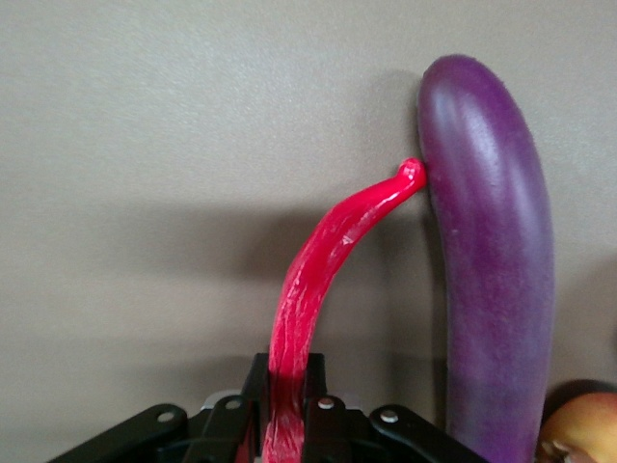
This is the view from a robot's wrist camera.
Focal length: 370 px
The distance from the chili pepper at column 319, row 280 to the eggplant at column 493, row 280 is 6.3 centimeters.
As far as I can tell, the surface at column 211, row 99 is 14.8 centimeters from the camera.
Comparing the surface at column 594, row 401 with the eggplant at column 493, row 280, the object at greater depth is the surface at column 594, row 401.
As far as I can tell, the chili pepper at column 319, row 280 is 14.2 centimeters from the camera.
The 3D distance between the surface at column 563, row 399 and the surface at column 284, row 433 comes to 14.0 centimeters.
The real-world distance between the surface at column 283, row 180 and the surface at column 110, row 134 is approximately 7.1 centimeters.
